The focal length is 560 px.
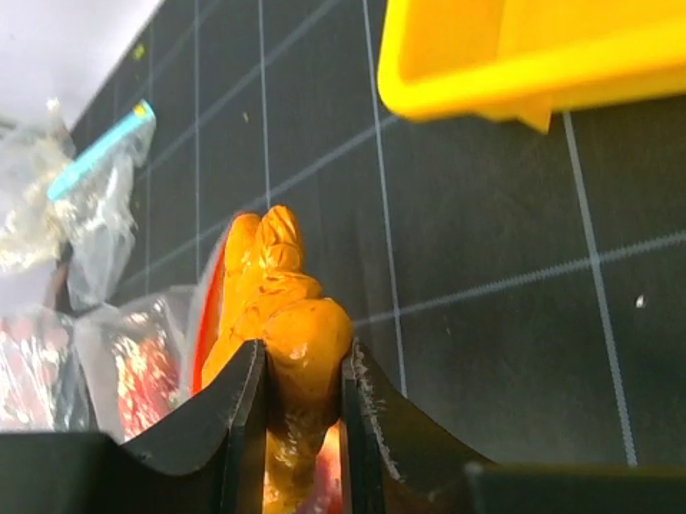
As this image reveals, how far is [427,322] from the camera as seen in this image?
276 millimetres

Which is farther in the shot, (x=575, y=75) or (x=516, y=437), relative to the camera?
(x=516, y=437)

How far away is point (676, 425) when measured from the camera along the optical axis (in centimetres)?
19.1

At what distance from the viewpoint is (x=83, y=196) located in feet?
2.133

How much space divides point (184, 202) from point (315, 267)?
206 millimetres

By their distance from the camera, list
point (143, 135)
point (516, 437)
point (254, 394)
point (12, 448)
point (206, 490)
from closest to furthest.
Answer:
point (12, 448)
point (206, 490)
point (254, 394)
point (516, 437)
point (143, 135)

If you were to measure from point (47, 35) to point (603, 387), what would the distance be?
0.719m

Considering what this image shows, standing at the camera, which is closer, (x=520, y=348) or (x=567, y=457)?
(x=567, y=457)

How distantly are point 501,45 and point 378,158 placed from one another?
3.45 inches

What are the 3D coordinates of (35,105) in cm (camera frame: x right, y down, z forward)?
(-44.8, -22.1, 80.1)

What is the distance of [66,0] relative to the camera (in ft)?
2.040

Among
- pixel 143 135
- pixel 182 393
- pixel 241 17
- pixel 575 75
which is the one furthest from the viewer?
pixel 143 135

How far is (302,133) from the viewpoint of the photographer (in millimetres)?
378

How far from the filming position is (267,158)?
0.408m

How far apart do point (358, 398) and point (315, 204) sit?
0.262 meters

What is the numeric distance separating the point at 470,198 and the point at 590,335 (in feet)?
0.279

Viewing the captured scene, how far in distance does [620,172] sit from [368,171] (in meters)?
0.141

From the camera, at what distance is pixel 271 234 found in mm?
202

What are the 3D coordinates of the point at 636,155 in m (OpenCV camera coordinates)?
(0.109, -0.038, 0.215)

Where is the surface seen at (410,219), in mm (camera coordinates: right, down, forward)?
(35, -19, 295)

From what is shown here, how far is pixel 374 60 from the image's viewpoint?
1.099 ft

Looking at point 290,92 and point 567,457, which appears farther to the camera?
point 290,92

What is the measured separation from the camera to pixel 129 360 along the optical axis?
39.3 centimetres
